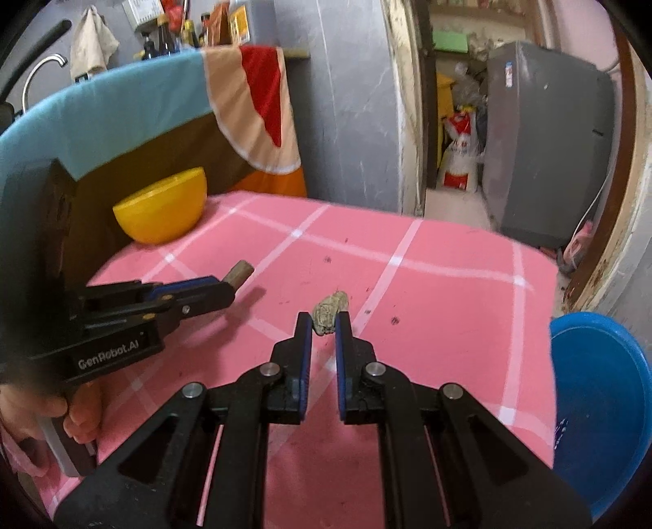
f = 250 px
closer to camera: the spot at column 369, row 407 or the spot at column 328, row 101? the spot at column 369, row 407
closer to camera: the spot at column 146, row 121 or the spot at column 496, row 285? the spot at column 496, row 285
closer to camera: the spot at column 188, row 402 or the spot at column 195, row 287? the spot at column 188, row 402
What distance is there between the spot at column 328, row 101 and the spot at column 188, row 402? 25.9 inches
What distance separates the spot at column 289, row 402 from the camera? 2.8 inches
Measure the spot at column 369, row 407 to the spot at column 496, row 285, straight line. 5.7 inches
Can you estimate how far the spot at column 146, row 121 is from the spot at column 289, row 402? 14.6 inches
